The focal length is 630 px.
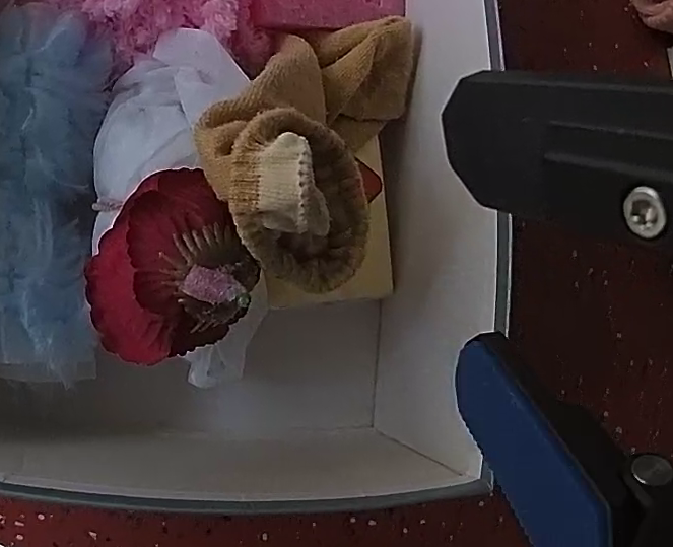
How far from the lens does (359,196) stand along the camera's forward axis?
0.607 ft

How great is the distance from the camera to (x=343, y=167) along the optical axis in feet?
0.601

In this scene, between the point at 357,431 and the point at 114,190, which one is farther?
the point at 357,431

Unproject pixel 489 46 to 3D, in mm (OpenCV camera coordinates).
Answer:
(51, -69, 187)

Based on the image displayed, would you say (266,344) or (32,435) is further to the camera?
(266,344)

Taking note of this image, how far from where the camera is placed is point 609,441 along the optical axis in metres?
0.087

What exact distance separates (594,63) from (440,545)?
0.847 feet

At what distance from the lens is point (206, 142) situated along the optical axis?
0.155 meters

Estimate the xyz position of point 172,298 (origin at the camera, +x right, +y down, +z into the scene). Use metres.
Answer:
(-0.040, 0.007, 0.150)

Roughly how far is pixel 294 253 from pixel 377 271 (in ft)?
0.271

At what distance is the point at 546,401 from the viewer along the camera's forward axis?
0.096 metres

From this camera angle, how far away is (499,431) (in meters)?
0.103

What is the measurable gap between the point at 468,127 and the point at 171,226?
0.306ft

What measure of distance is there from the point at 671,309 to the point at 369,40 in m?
0.238

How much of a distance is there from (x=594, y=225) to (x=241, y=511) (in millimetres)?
123

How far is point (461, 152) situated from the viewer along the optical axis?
0.085 m

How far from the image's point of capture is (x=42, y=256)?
18.4 cm

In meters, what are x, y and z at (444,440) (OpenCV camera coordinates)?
(0.038, 0.057, 0.207)

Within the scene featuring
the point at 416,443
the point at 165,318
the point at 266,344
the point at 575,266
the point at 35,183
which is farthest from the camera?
the point at 575,266

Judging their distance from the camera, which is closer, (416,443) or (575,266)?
(416,443)

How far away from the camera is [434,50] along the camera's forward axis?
0.739 feet

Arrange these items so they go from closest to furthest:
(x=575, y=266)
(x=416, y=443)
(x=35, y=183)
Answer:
(x=35, y=183)
(x=416, y=443)
(x=575, y=266)

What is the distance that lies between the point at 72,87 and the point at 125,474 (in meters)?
0.127
